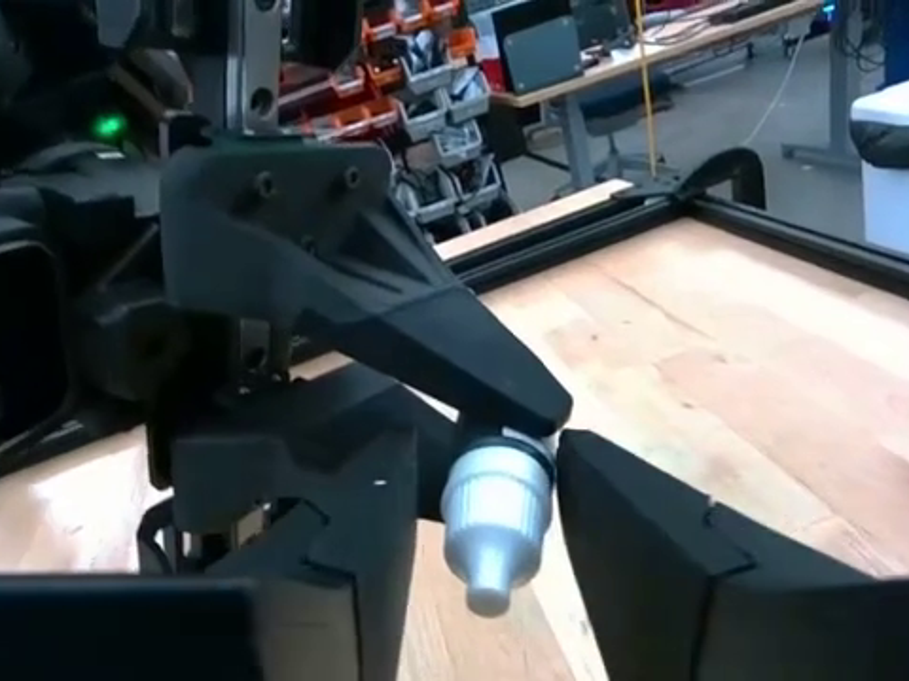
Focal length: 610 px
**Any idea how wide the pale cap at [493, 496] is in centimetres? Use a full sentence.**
The real-world width of the pale cap at [493, 496] is close to 1.6 centimetres.

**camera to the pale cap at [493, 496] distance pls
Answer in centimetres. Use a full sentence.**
In camera coordinates, the pale cap at [493, 496] has a depth of 9.6 centimetres.

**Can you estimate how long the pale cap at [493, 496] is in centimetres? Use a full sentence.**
The length of the pale cap at [493, 496] is about 2.8 centimetres.

